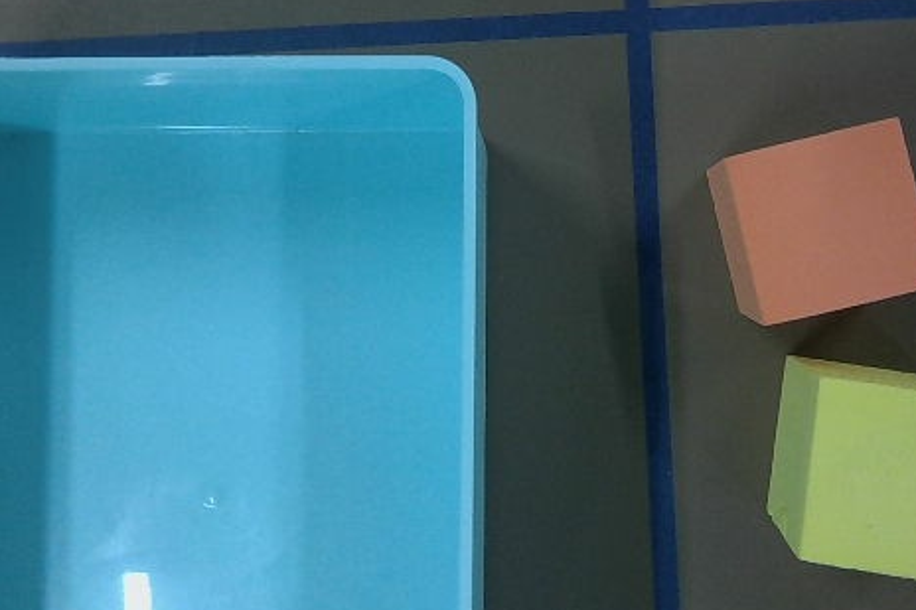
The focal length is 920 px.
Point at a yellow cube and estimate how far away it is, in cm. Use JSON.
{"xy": [881, 468], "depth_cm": 31.5}
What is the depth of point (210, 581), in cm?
37.7
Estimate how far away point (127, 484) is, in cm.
37.9
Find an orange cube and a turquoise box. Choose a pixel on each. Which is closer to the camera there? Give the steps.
Orange cube: pixel (824, 220), depth: about 32.3 cm
Turquoise box: pixel (210, 376), depth: about 38.1 cm
Depths: 32.3 < 38.1
Closer: orange cube
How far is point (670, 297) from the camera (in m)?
0.38
